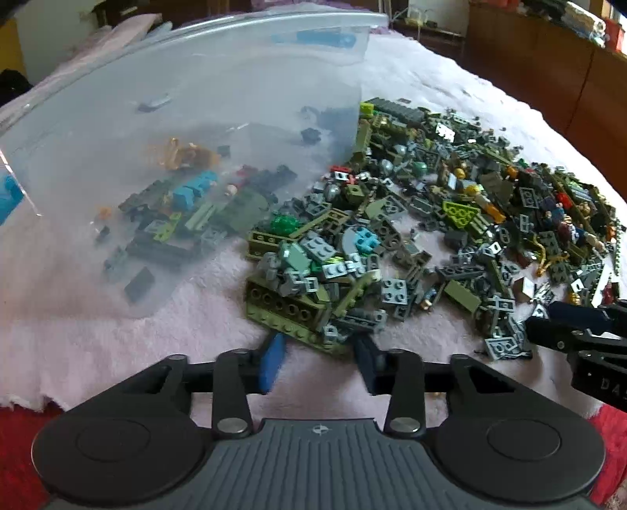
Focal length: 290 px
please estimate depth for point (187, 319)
165 mm
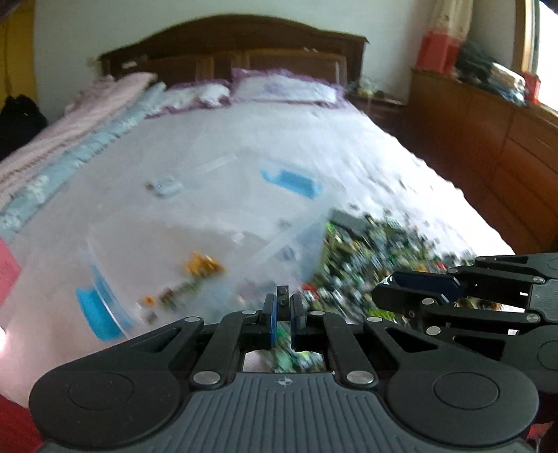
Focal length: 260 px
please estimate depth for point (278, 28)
1429 mm
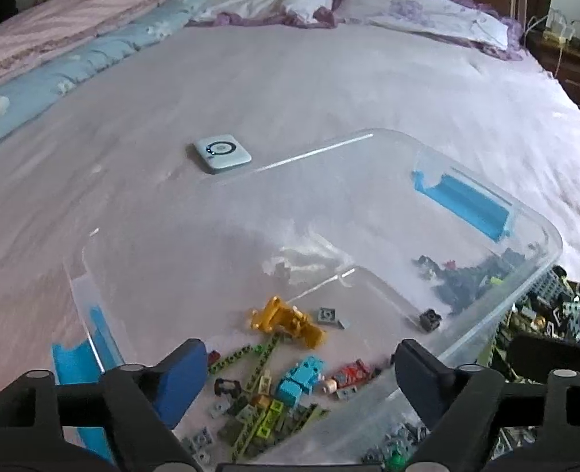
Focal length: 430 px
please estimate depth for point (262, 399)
306 mm
